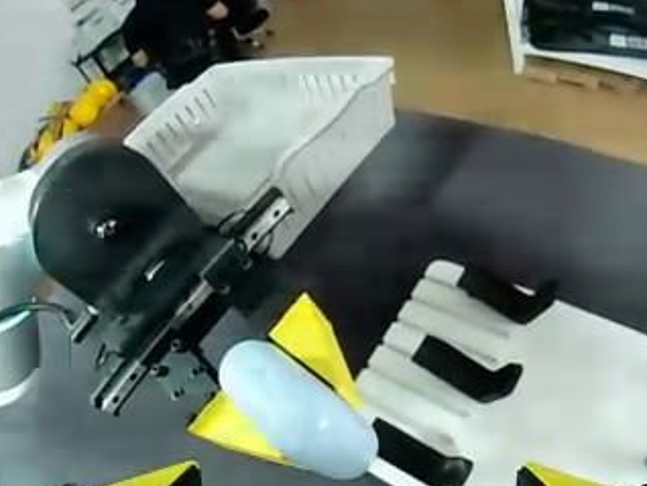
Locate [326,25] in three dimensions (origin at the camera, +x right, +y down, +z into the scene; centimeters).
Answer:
(-2.0, -166.7, 298.3)

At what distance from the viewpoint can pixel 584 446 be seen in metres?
0.192

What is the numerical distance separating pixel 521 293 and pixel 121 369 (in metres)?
0.235

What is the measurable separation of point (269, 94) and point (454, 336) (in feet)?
1.454

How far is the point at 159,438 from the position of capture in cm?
31.8

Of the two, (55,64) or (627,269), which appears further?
(55,64)

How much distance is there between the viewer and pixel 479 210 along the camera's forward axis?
1.135 feet

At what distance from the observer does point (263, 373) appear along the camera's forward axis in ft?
0.393

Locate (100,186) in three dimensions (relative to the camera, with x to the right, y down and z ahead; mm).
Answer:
(-95, -28, 166)

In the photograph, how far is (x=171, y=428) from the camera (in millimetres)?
320

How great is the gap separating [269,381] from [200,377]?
0.070m

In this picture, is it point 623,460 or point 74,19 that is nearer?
point 623,460

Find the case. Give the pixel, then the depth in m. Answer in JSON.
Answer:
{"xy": [296, 411], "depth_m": 0.114}

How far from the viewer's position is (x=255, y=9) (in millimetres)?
3223

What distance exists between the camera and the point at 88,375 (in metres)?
0.403

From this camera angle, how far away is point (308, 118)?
54.4 centimetres

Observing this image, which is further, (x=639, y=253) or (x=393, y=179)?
(x=393, y=179)
